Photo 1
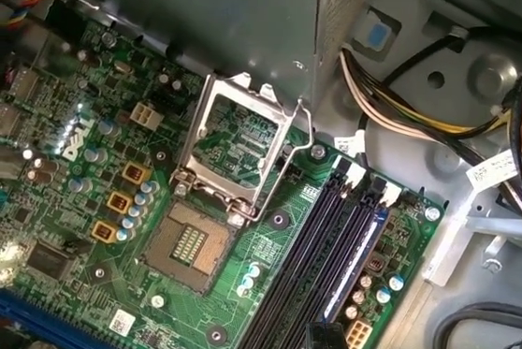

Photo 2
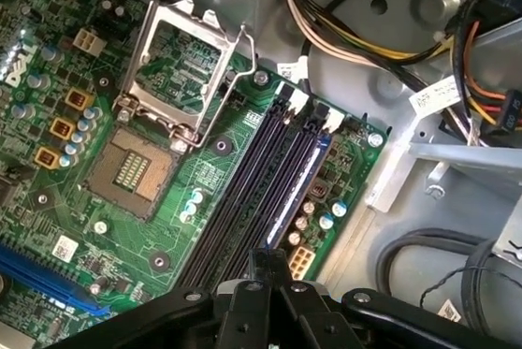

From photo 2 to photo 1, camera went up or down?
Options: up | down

up

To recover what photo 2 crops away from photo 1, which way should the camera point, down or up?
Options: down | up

up

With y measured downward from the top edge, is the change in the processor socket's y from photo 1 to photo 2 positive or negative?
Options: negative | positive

negative

